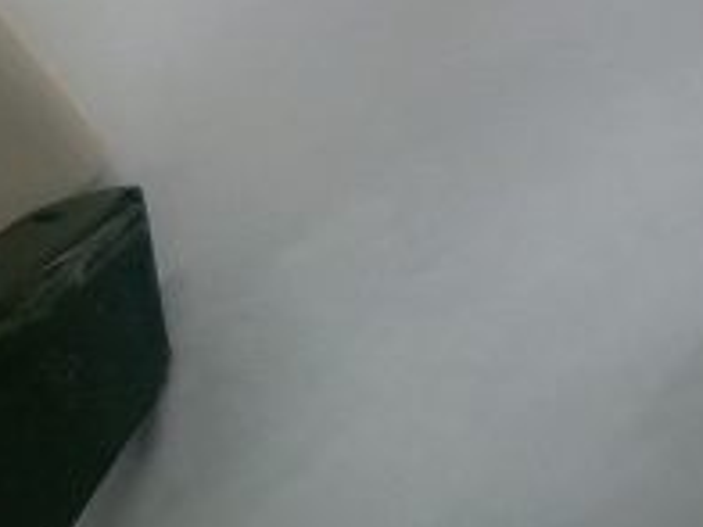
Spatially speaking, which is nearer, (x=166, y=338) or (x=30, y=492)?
(x=30, y=492)

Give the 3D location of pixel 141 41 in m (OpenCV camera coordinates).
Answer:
(-0.030, -0.033, 0.120)

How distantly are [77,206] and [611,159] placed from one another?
67mm

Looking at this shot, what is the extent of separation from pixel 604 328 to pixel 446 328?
0.79 inches

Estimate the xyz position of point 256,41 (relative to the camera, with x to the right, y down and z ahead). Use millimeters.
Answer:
(-14, -33, 118)

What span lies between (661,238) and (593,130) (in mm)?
19

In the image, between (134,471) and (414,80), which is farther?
(414,80)

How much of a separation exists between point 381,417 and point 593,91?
0.055 m

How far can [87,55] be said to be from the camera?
0.120 m

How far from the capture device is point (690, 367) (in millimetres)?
92

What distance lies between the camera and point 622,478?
8.8 cm

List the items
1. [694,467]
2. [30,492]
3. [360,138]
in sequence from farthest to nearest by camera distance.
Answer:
[360,138], [694,467], [30,492]

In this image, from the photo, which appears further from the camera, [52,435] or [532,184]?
[532,184]

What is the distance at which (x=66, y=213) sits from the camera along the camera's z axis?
8.4cm

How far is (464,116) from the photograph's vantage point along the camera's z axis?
10.9 cm

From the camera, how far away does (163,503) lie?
94mm

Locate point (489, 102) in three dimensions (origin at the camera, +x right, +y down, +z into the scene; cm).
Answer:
(2.0, -2.3, 10.9)

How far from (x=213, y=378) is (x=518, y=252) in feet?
0.133

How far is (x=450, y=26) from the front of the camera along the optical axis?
0.115 m

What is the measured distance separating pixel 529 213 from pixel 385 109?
0.026m

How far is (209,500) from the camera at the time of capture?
9.4 centimetres

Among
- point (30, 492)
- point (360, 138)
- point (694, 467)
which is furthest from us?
point (360, 138)

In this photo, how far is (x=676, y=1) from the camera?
0.369 feet
